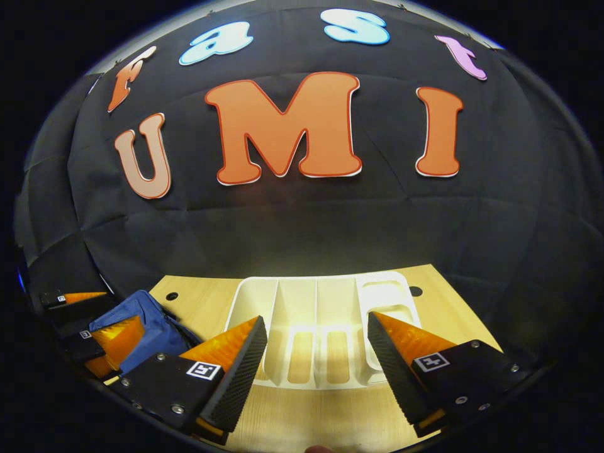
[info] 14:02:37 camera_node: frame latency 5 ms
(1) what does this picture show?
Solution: it's a wide fisheye view of a gripper over a wooden table with a compartment tray, in front of a black cloth with letters on it.
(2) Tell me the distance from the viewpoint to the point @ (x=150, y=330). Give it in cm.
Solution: 32.1
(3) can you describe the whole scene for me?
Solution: a pale divided tray sits on a light wooden table, with black and orange gripper fingers reaching in from the bottom. behind it hangs a dark cloth with big colourful letters spelling "fast umi". there's also some blue fabric off to the left.
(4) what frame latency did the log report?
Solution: the log reported a frame latency of 5 ms.
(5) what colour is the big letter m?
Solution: orange with a darker edge
